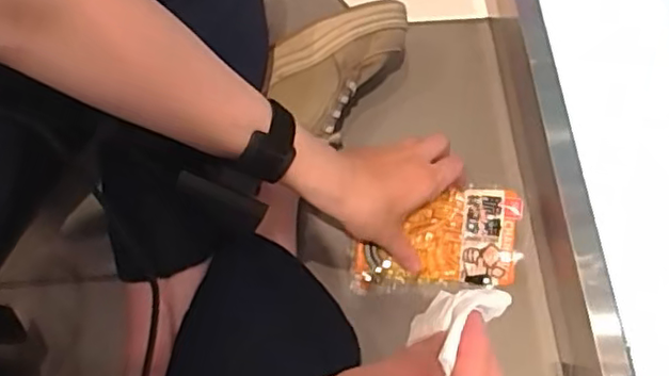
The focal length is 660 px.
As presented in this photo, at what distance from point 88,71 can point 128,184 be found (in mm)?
128

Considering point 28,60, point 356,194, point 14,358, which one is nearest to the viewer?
point 28,60

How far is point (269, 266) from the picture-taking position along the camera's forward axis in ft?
1.70

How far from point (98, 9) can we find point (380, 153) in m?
0.25

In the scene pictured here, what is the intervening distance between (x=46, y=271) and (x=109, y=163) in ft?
0.57

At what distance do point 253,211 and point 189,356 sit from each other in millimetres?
119

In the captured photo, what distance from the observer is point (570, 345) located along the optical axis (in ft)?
1.87

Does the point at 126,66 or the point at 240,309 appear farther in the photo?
the point at 240,309

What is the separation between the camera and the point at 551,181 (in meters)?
0.62

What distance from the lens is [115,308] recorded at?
597 millimetres

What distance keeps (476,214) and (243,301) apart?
0.22m

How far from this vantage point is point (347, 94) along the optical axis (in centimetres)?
59.9

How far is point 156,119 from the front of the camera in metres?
0.42

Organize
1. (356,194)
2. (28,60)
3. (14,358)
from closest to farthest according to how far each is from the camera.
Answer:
(28,60)
(356,194)
(14,358)

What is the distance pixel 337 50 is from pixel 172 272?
0.23m

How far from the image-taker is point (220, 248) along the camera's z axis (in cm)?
50.9

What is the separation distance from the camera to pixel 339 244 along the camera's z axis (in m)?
0.61

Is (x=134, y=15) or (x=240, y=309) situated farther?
(x=240, y=309)

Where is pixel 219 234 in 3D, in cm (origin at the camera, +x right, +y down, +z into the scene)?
(-8.8, 3.5, 50.7)

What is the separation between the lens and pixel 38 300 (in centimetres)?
59.3

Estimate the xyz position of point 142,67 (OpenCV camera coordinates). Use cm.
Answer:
(-11.5, -7.3, 38.8)

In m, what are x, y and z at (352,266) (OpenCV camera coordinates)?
(0.016, 0.070, 0.604)

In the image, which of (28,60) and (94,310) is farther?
(94,310)
